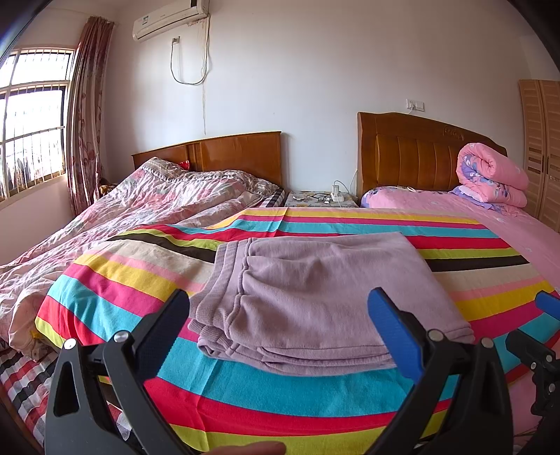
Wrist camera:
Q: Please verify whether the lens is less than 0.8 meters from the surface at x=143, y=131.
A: no
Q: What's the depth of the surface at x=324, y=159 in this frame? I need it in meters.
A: 1.631 meters
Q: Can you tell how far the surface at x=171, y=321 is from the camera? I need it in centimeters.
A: 8.6 centimeters
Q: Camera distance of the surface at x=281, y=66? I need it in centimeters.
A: 137.0 centimeters
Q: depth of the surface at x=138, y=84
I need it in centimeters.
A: 147.2 centimeters
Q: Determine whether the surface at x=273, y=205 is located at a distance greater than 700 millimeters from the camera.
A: yes
